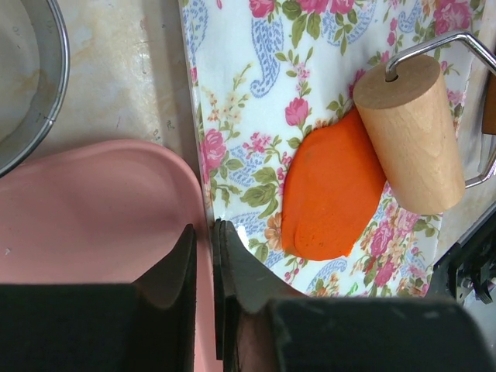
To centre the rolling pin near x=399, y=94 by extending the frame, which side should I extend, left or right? Right.
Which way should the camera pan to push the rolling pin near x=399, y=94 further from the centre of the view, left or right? Left.
